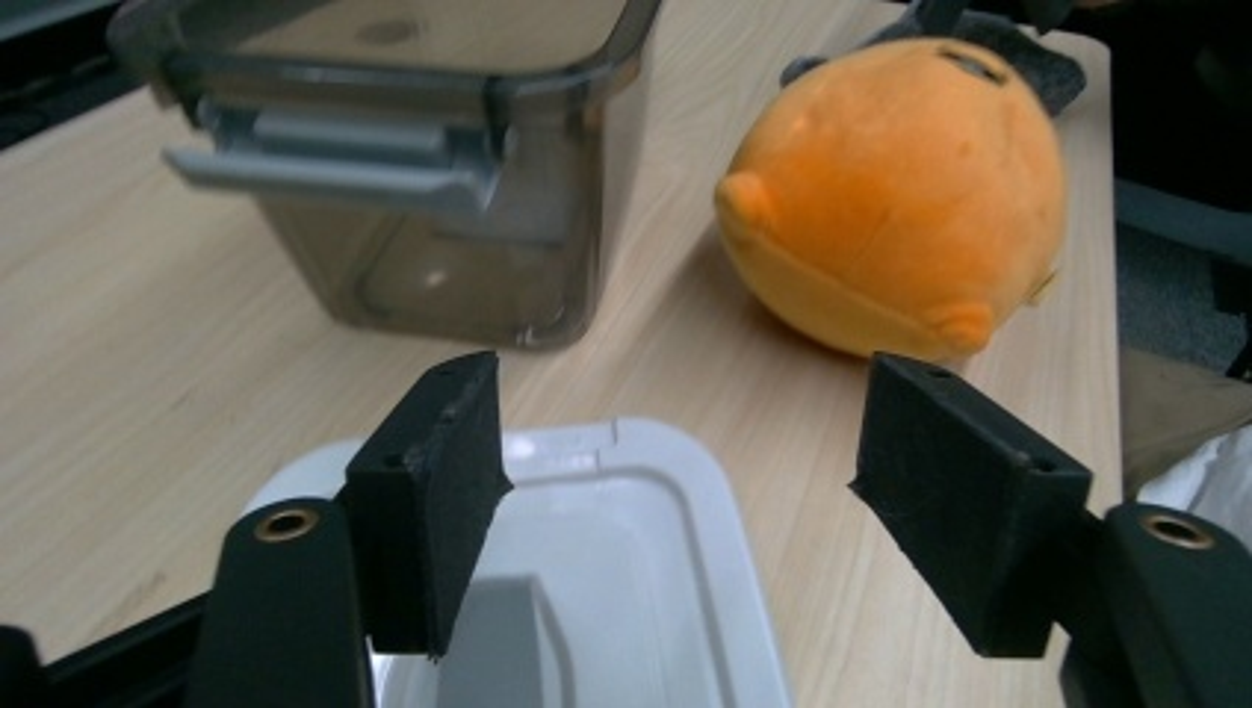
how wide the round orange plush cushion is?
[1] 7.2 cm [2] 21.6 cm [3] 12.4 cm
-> 3
